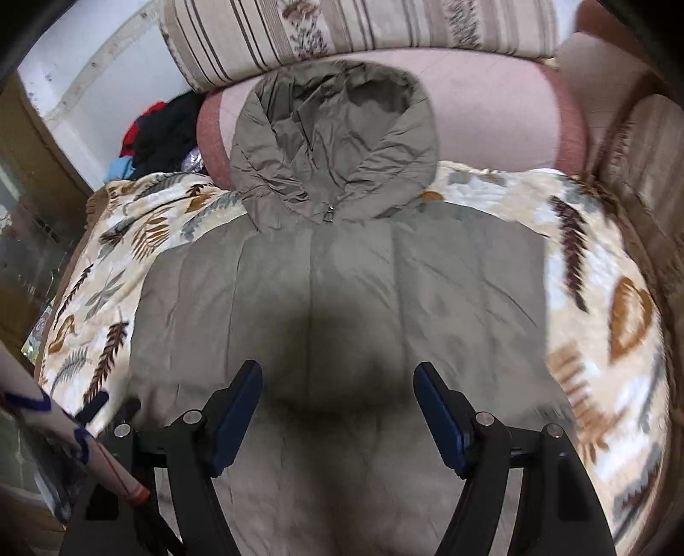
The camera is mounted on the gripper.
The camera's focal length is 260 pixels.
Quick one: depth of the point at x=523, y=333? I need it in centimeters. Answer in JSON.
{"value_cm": 18.6}
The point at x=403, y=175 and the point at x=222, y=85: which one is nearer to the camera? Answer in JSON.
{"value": "point at x=403, y=175"}
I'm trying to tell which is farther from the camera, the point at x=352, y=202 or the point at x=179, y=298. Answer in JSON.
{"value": "point at x=352, y=202"}
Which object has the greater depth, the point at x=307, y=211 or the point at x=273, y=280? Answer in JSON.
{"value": "point at x=307, y=211"}
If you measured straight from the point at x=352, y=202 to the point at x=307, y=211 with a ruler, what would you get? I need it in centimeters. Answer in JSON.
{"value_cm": 6.0}
